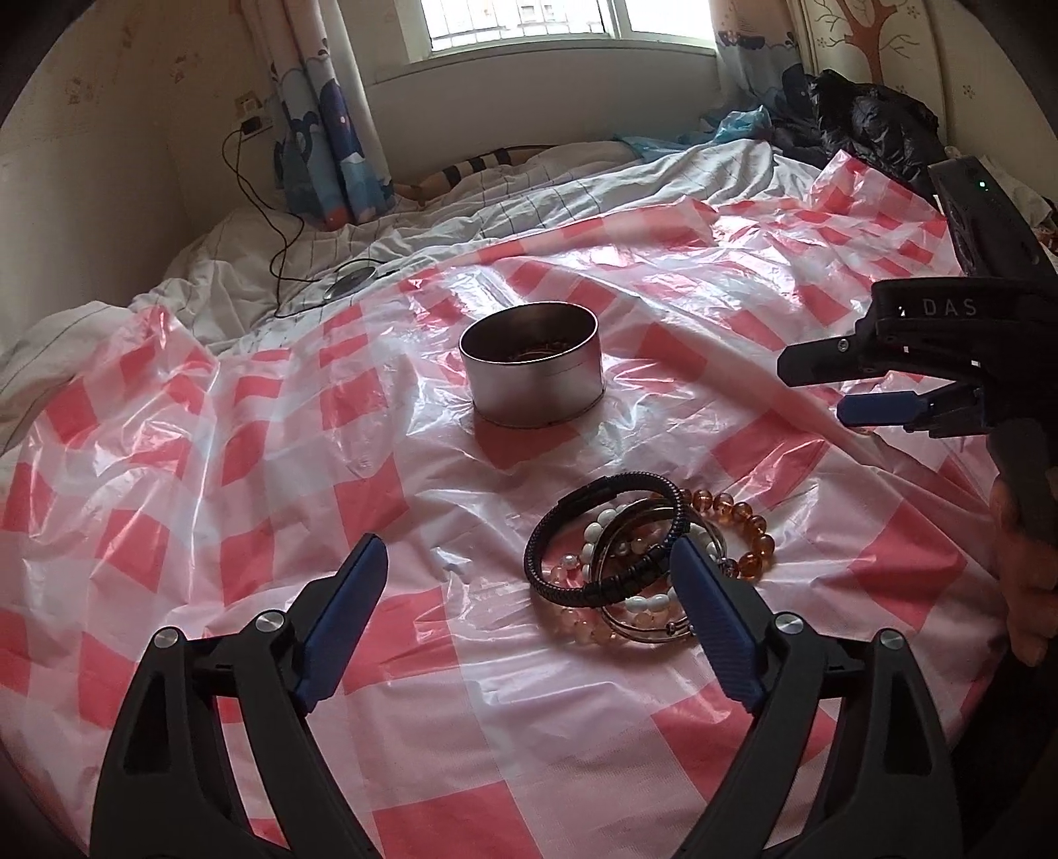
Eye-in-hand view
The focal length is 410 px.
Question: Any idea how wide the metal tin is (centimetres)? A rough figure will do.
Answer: 9 cm

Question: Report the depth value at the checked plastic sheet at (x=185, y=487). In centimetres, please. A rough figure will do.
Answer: 25 cm

